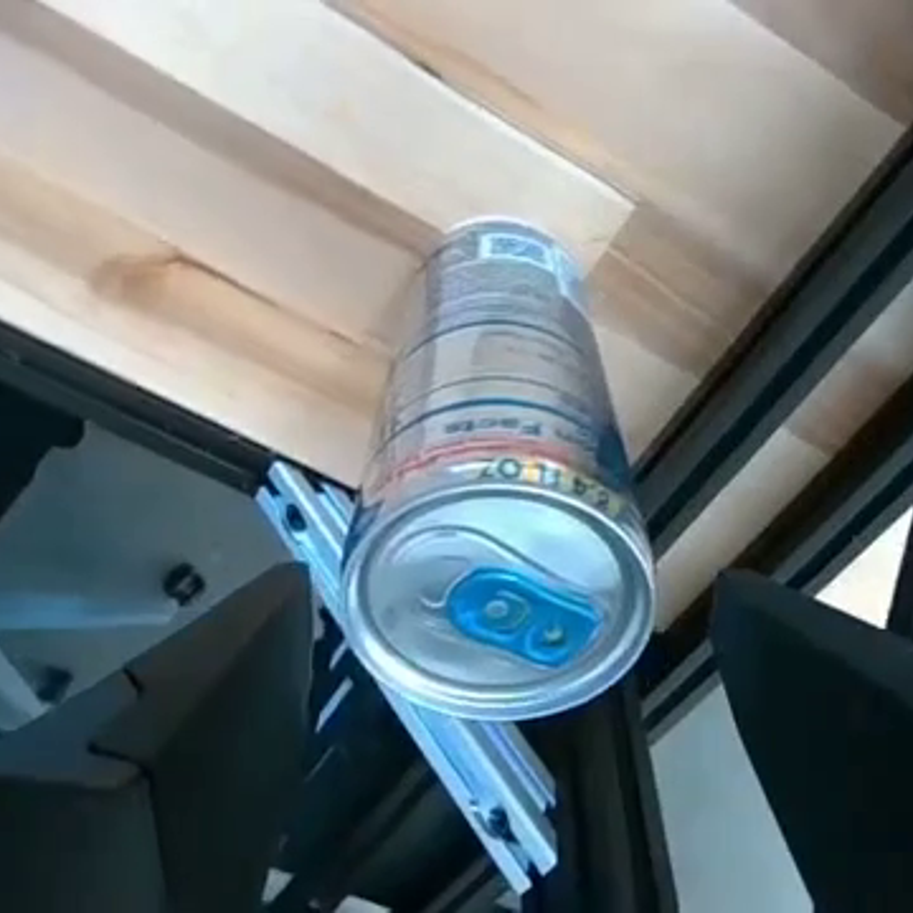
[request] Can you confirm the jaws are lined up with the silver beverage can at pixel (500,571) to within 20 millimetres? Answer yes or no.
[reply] Yes
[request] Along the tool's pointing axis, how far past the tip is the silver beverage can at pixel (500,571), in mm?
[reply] 22
